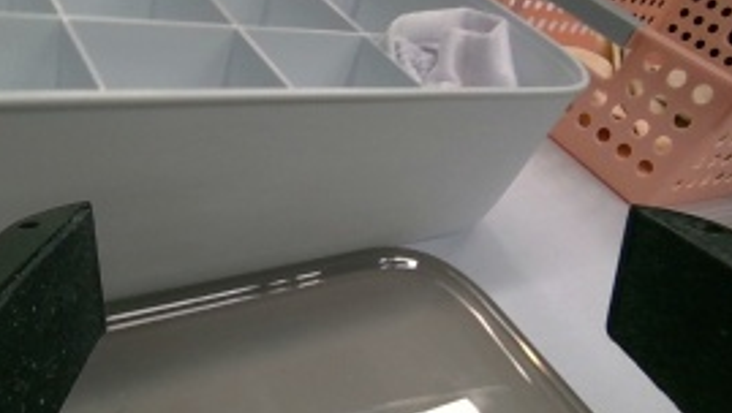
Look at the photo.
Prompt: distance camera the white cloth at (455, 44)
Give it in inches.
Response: It's 9.9 in away.

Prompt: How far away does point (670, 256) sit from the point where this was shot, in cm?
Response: That's 9.1 cm.

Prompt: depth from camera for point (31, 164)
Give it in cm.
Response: Its depth is about 11.5 cm.

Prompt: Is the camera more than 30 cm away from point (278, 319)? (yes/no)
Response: no

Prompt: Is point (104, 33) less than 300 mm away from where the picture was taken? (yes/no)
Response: yes

